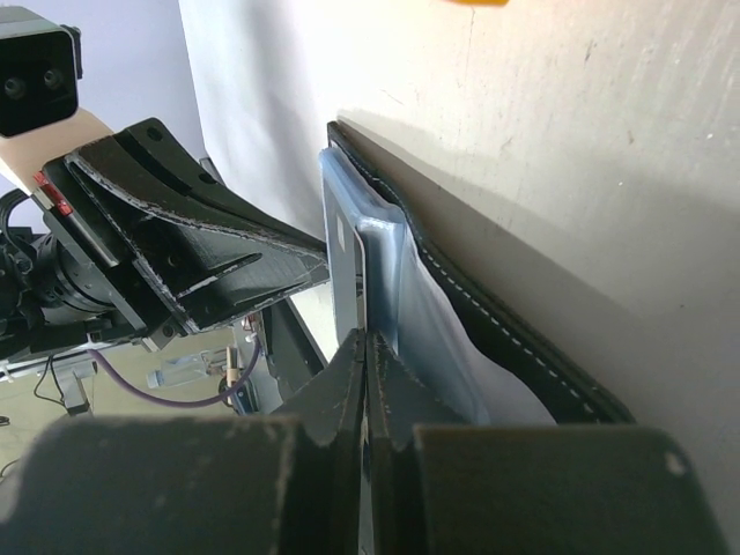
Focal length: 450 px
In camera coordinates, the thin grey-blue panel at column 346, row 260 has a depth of 6 inches.
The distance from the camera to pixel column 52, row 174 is 8 inches.
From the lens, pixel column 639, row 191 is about 3 inches away.
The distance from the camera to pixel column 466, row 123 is 4 inches.
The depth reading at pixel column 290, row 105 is 9 inches.
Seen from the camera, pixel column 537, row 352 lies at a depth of 4 inches.
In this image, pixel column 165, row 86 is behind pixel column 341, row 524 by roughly 23 inches.
